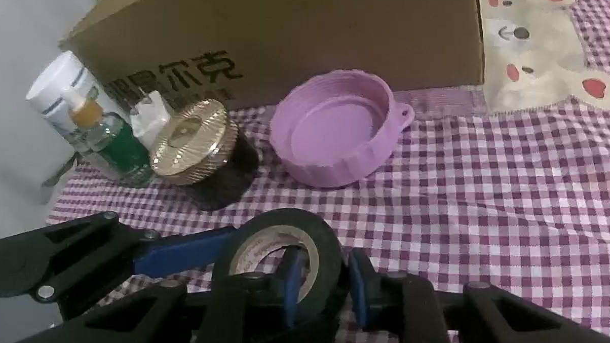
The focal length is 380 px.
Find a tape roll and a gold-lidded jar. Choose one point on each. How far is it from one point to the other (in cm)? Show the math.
Tape roll: at (281, 228), depth ≈ 16.1 cm
Gold-lidded jar: at (199, 153), depth ≈ 21.0 cm
Difference in the image plane ≈ 6.4 cm
Depth difference = 21.0 − 16.1 = 4.9 cm
Total distance = √(difference in the image plane² + depth difference²) = √(6.4² + 4.9²) = 8.1 cm
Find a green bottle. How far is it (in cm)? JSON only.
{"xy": [109, 137], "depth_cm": 24.5}
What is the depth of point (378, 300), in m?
0.10
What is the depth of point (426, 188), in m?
0.19
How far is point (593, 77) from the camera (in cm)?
18.4
